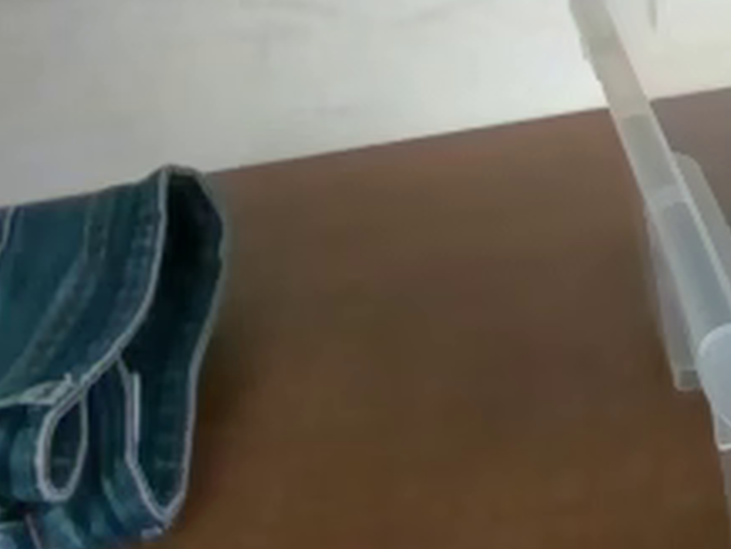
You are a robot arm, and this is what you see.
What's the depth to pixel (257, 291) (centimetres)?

52.0

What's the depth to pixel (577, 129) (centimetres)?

60.4

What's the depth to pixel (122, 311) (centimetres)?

41.9

